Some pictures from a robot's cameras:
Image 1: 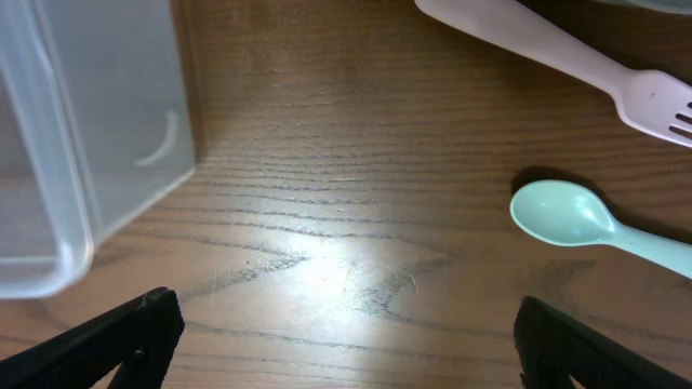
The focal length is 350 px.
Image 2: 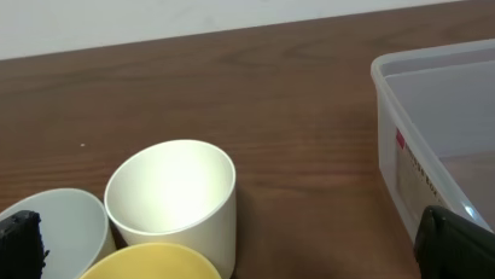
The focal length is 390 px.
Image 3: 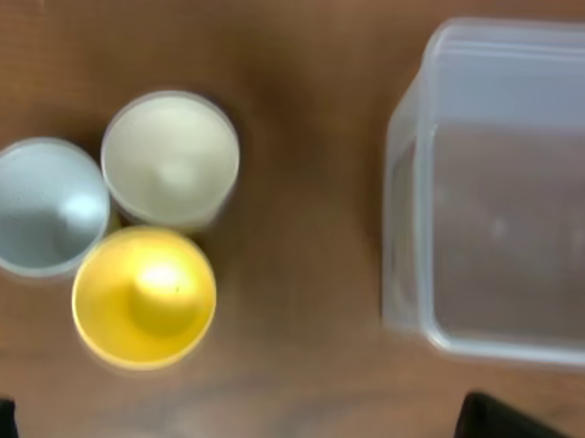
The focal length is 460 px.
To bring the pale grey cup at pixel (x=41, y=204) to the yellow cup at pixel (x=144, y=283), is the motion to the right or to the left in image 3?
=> right
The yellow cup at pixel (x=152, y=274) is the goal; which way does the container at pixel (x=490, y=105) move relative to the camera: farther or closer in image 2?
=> closer
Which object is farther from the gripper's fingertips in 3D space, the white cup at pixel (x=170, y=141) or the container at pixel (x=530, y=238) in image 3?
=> the container
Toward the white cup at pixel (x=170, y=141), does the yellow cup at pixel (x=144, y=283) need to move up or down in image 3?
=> up
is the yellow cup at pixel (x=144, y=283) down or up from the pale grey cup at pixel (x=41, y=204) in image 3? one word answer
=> down
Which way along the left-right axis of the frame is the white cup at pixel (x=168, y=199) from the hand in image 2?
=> left
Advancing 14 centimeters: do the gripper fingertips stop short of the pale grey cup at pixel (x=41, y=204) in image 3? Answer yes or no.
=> yes
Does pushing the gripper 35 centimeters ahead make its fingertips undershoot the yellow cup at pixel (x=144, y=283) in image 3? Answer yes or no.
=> no
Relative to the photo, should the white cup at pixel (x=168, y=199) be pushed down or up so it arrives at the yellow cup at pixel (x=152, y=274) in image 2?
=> down
